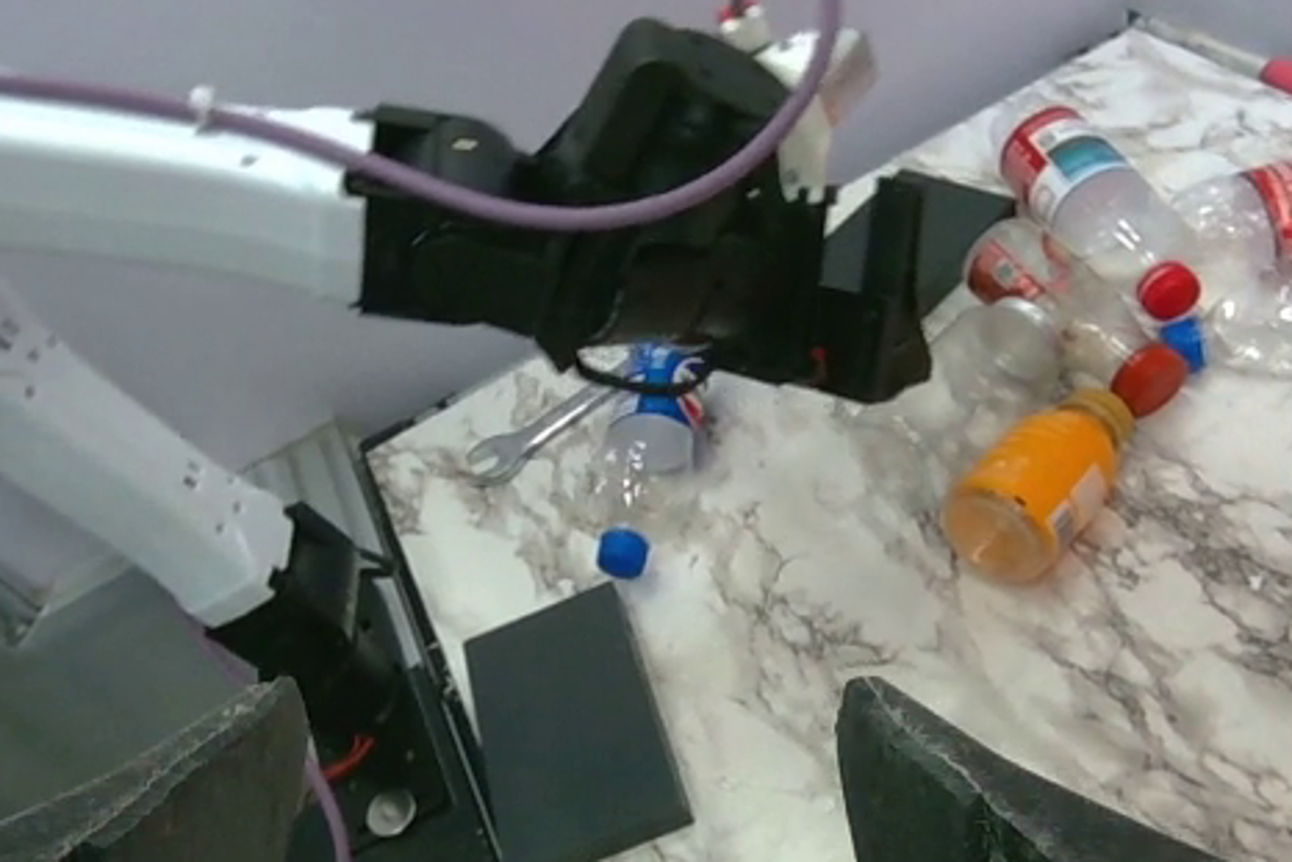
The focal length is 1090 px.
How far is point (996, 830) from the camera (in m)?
0.090
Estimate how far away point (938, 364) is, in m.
0.710
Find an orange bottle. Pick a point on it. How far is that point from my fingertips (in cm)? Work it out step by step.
Where the fingertips would meet: at (567, 699), depth ≈ 14.9 cm
Orange bottle: at (1035, 491), depth ≈ 55.1 cm
Forward = object depth - fingertip depth = 55.1 - 14.9 = 40.2 cm
Right of the fingertips ≈ 22.2 cm
Down from the fingertips ≈ -5.2 cm
Distance = √(forward² + right² + down²) = √(40.2² + 22.2² + (-5.2)²) = 46.2 cm
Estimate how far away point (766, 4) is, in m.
0.792
